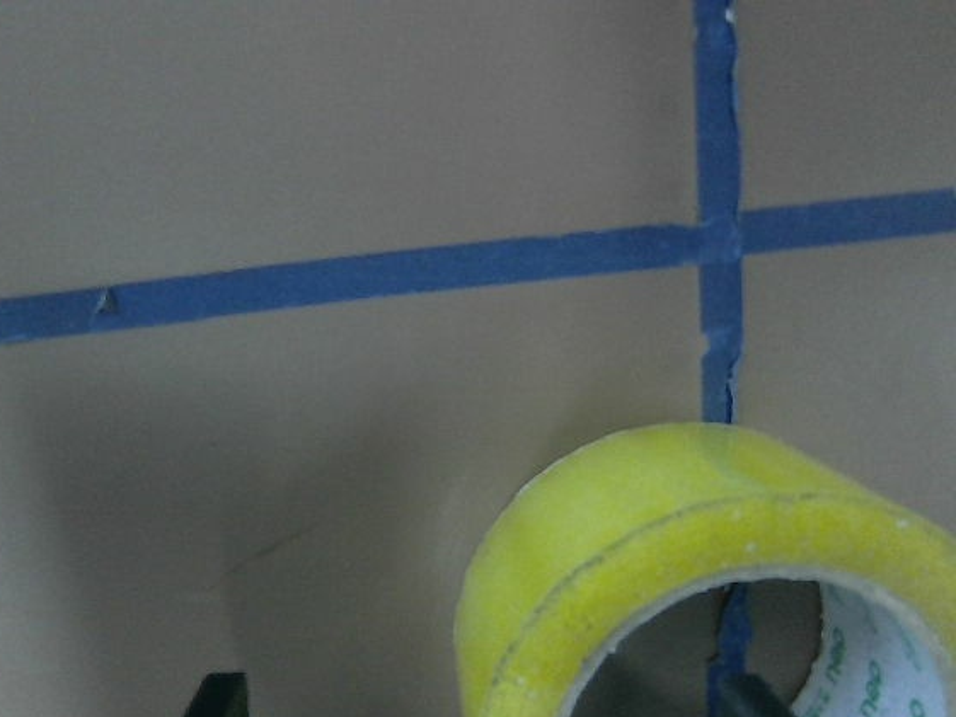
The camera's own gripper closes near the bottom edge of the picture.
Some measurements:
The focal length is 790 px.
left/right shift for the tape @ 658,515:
1.3 inches right
